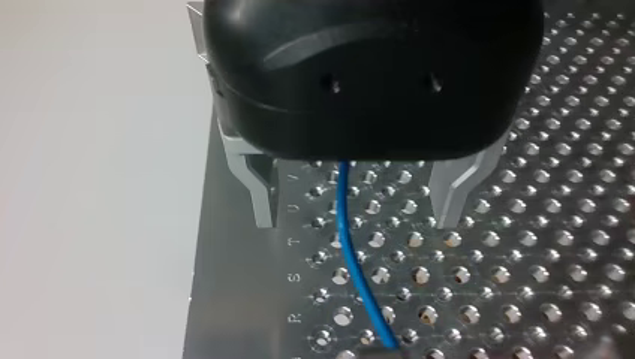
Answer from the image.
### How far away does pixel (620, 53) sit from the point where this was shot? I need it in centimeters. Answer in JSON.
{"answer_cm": 32.9}

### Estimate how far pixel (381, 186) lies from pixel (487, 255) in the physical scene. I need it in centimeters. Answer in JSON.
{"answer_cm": 6.6}

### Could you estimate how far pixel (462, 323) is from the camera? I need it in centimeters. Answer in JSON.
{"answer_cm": 21.5}

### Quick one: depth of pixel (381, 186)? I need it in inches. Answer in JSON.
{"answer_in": 10.1}

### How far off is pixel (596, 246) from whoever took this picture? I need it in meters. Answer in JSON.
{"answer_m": 0.241}

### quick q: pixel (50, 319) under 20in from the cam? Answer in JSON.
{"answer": true}

